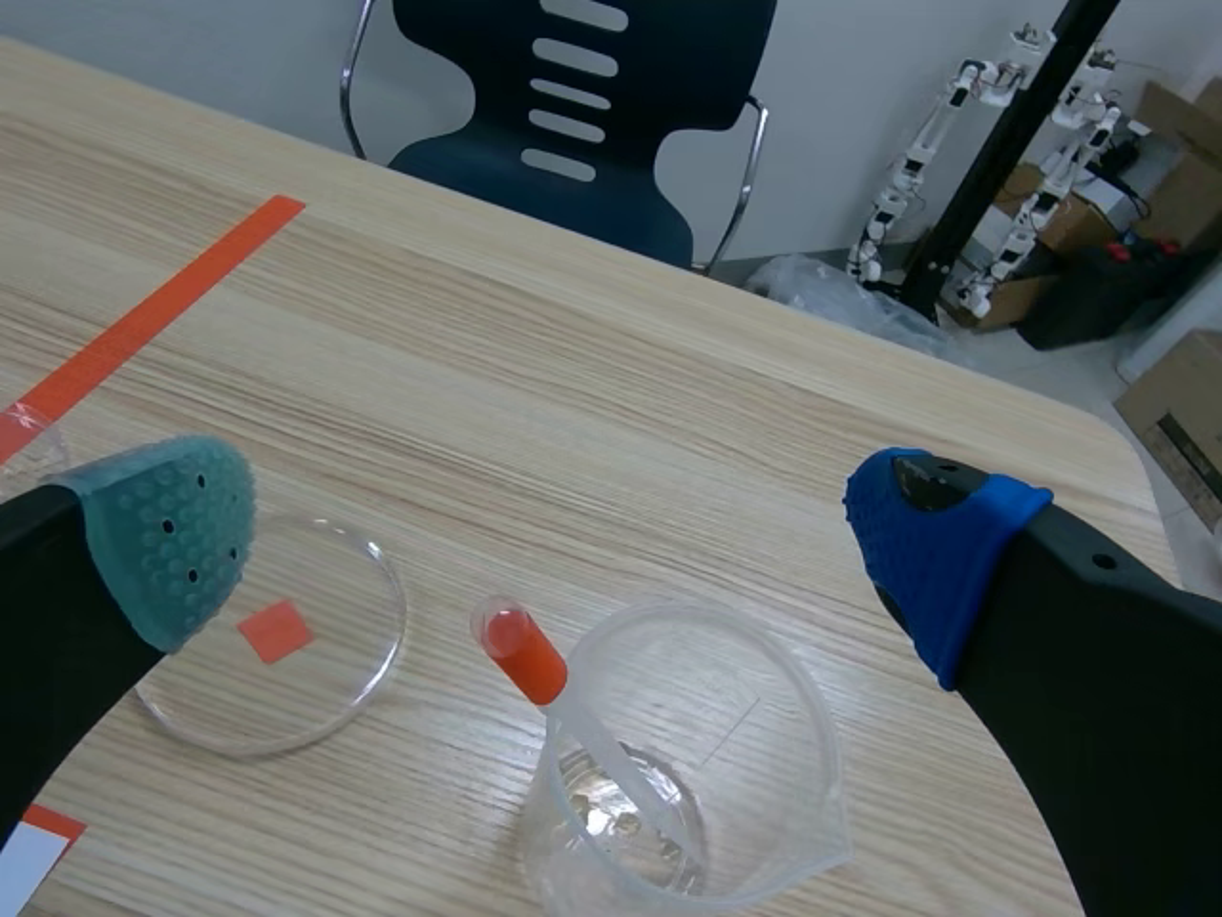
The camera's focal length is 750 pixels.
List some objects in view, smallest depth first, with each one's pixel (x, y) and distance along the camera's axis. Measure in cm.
- orange tape strip: [44, 818]; 21.8 cm
- clear petri dish: [314, 625]; 27.3 cm
- clear plastic beaker: [726, 725]; 27.5 cm
- clear petri dish: [46, 451]; 29.3 cm
- orange tape strip: [90, 365]; 32.5 cm
- dark blue chair: [577, 102]; 96.1 cm
- clear plastic bag: [820, 289]; 152.2 cm
- cardboard box: [1075, 224]; 161.3 cm

